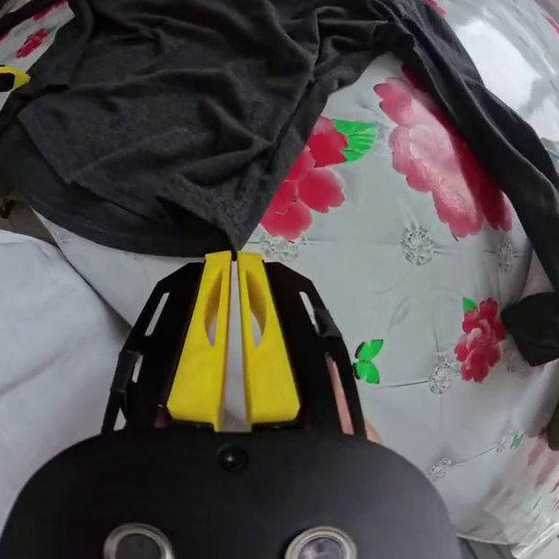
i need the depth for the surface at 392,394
7.8 inches
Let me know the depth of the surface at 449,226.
8.0 inches
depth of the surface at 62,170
6.6 inches
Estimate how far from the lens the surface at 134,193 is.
7.0 inches
